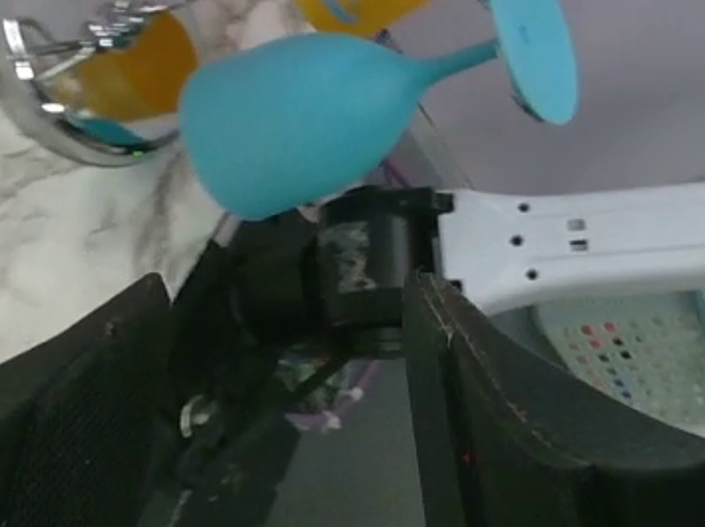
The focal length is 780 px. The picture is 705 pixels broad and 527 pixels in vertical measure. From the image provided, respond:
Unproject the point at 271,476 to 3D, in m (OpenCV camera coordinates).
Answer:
(-0.050, 0.129, 0.486)

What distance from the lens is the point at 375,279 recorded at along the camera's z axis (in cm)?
39.3

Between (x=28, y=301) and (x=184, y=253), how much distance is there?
107 mm

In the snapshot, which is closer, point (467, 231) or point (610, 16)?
point (467, 231)

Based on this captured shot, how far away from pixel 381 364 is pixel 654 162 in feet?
1.027

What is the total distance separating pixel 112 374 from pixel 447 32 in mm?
609

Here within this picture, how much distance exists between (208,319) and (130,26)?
17.2 centimetres

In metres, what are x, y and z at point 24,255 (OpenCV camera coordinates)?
(-0.160, -0.004, 0.377)

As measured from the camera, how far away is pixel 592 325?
0.796 meters

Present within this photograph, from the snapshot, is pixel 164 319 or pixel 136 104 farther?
pixel 136 104

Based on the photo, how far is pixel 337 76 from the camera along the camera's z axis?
33.5 cm

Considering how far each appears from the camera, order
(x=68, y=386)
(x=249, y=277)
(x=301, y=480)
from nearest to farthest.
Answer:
(x=68, y=386), (x=249, y=277), (x=301, y=480)

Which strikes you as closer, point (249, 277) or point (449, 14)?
point (249, 277)

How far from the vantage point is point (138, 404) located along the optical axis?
118 millimetres

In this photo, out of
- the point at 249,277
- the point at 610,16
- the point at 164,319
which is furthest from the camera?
the point at 610,16

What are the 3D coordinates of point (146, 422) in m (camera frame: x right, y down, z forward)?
(-0.032, 0.025, 0.124)

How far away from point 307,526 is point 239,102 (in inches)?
11.13

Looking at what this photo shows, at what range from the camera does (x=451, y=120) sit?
0.729 metres

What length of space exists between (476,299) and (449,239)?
3.3 centimetres

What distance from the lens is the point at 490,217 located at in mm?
394

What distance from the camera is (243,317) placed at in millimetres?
470

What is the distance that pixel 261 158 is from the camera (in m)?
0.356

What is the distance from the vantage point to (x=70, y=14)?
1.301ft
